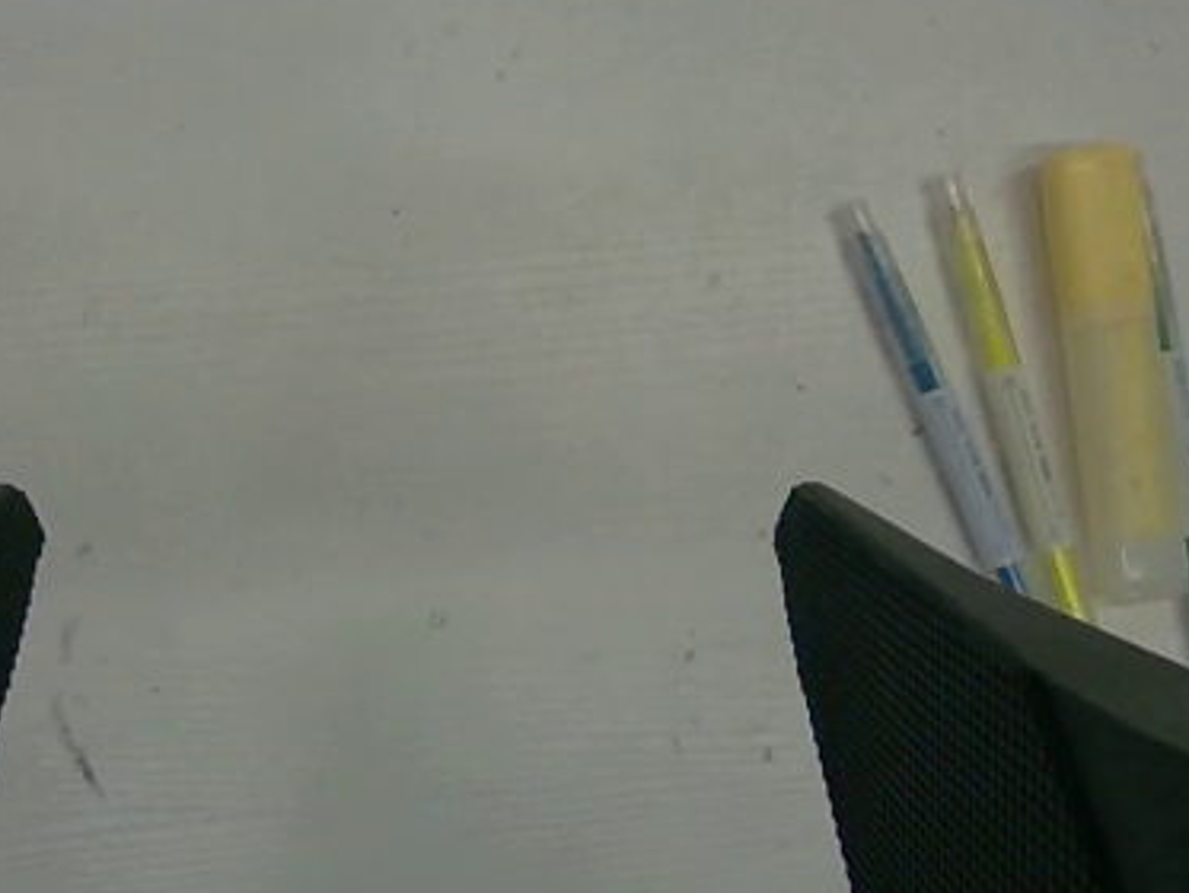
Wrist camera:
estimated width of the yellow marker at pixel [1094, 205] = 0.025m
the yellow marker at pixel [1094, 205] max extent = 0.118m
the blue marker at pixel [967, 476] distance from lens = 0.323m
